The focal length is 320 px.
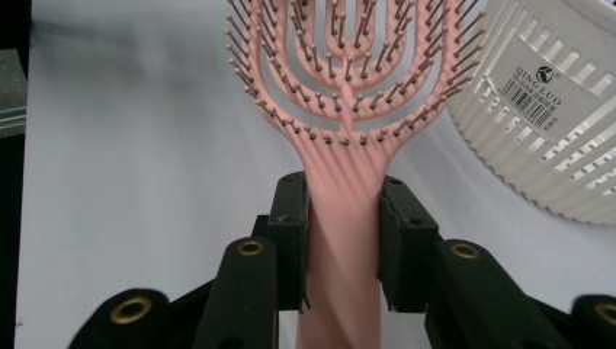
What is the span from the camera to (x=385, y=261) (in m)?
0.085

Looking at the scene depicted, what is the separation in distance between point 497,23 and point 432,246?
14.9cm

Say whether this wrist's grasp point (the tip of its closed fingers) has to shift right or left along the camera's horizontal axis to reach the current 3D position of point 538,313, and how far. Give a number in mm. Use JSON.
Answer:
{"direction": "right", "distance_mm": 29}

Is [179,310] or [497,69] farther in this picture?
[497,69]

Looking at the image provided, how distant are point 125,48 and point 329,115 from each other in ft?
0.726

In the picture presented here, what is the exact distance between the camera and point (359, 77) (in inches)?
3.67

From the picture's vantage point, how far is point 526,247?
17.3cm

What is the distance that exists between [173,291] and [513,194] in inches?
7.82

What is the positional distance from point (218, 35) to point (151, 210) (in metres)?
0.157

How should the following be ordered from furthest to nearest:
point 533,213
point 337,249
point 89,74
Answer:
point 89,74, point 533,213, point 337,249

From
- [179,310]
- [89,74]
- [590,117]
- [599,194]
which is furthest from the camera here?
[89,74]

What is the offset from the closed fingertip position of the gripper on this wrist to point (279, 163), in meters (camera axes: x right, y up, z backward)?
(-0.026, 0.013, -0.080)

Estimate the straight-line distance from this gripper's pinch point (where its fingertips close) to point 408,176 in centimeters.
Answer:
9.7

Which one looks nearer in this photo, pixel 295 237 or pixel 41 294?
pixel 295 237

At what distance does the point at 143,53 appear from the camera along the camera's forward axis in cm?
23.9

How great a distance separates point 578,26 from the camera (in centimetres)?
12.7

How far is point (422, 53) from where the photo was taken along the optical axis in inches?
3.64

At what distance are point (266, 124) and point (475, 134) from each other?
5.24 inches

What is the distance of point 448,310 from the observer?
0.065m

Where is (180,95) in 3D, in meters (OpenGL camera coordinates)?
(-0.088, 0.055, -0.218)

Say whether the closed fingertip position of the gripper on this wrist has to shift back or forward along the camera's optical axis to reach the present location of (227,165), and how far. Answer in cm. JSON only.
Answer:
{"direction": "forward", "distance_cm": 7.8}

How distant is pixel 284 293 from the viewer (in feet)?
0.251

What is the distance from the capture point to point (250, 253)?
0.225 ft

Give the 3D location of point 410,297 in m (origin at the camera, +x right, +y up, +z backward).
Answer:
(0.025, -0.030, -0.076)

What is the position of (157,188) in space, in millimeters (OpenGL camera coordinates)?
(-85, -8, -179)

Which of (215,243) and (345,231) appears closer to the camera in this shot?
(345,231)

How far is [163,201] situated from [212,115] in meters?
0.067
